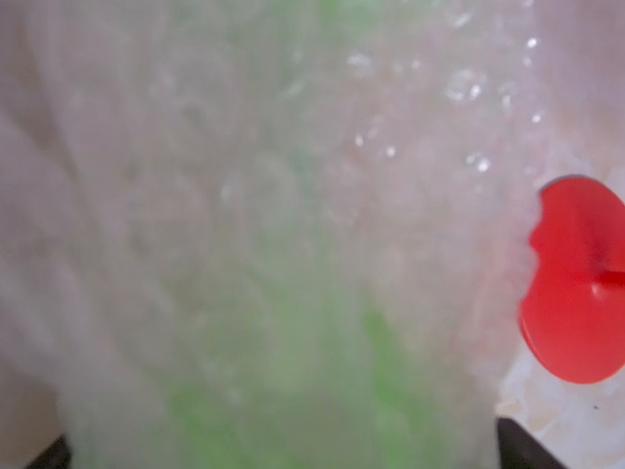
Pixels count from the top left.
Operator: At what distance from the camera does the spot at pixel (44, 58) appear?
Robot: It's roughly 105 mm from the lens.
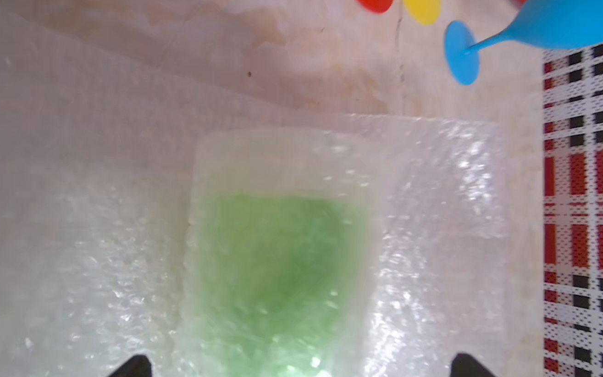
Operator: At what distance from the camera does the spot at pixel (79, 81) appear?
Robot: It's roughly 176 mm from the lens.
